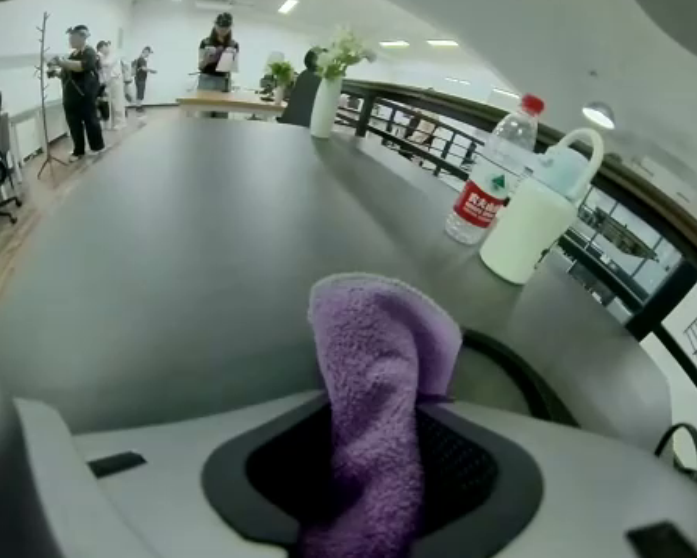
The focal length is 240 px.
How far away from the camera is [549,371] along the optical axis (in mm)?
171

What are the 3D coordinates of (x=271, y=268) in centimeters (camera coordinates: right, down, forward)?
(-6.7, -0.9, 20.1)

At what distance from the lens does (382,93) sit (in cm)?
91.8

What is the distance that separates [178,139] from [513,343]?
69.9 cm

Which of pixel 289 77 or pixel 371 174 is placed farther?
pixel 289 77

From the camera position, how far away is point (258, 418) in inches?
2.95

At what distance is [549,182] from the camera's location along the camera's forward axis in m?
0.204

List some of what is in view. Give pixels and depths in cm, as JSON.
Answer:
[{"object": "purple cloth", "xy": [372, 402], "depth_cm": 9.1}]

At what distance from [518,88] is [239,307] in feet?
16.092

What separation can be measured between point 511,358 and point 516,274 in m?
0.155

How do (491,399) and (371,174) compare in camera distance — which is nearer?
(491,399)

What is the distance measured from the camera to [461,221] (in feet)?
1.031

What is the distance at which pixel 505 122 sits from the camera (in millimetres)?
231

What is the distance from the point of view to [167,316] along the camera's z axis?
0.140m

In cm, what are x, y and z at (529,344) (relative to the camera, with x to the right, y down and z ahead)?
(18.2, 6.9, 19.5)

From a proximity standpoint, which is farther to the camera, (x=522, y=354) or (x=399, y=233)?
(x=399, y=233)

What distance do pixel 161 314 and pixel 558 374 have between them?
34.1 centimetres

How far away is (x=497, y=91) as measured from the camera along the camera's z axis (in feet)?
11.455
